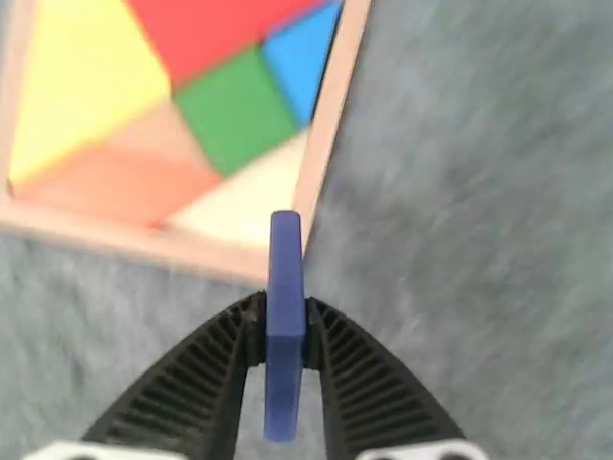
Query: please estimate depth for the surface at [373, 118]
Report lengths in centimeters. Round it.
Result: 19 cm.
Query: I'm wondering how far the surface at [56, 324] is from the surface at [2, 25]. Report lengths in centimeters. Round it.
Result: 12 cm.
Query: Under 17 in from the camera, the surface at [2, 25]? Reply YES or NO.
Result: YES.
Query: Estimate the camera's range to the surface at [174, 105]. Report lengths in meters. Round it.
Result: 0.18 m.
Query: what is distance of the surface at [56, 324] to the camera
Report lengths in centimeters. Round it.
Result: 19 cm.
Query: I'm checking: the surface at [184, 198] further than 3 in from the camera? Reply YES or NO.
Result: YES.
